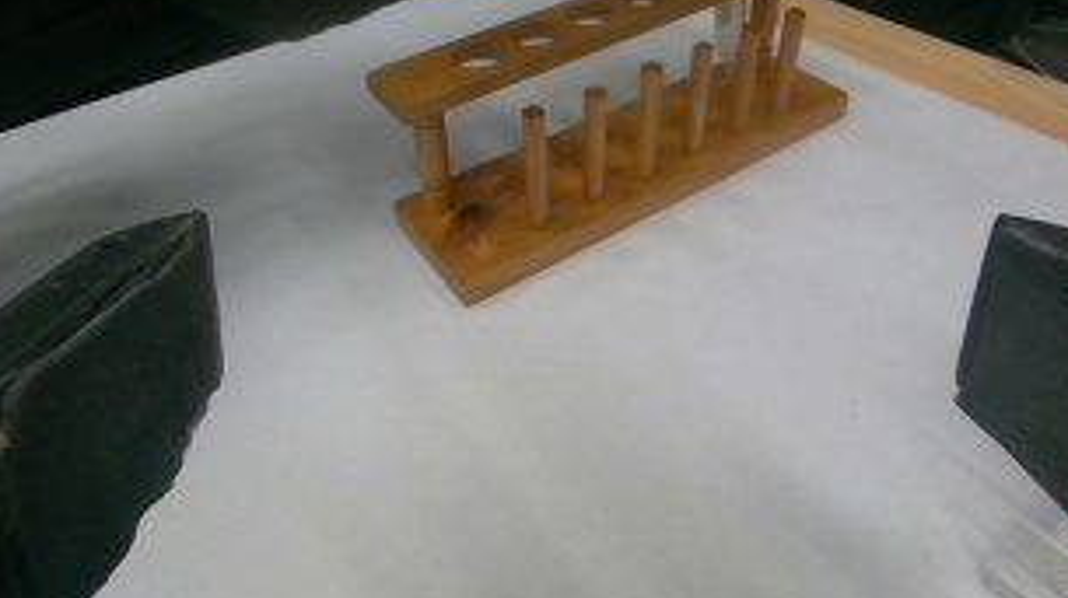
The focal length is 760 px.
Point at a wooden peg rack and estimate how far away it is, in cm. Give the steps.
Pixel: (498, 218)
Edges: (420, 187), (796, 53)
Size in the image = √((796 - 420)² + (187 - 53)²) = 399 px
Actual size ≈ 19.4 cm
Distance = focal length · actual size / size in the image = 760 · 19.4 / 399 = 37.0 cm
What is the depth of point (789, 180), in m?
0.374
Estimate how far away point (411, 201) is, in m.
0.356
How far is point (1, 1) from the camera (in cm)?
26.4
